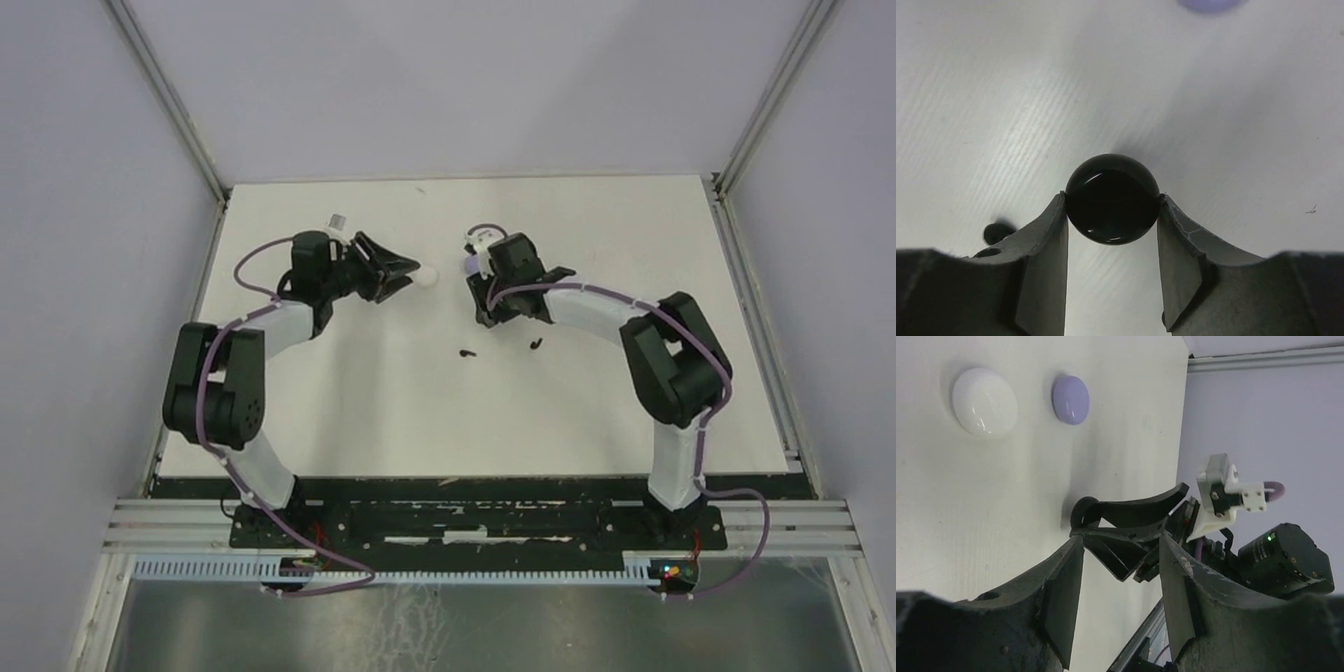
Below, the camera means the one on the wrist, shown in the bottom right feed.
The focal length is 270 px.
Q1. what sideways move puts the gripper in line with the smaller puck at pixel (1071, 399), in centimetres? Leave out the unit. Count right as positive.
A1. -5.0

Q2. How far forward until the jaws are level with the smaller puck at pixel (1071, 399), in centimetres? Leave out the unit.
A2. 17.9

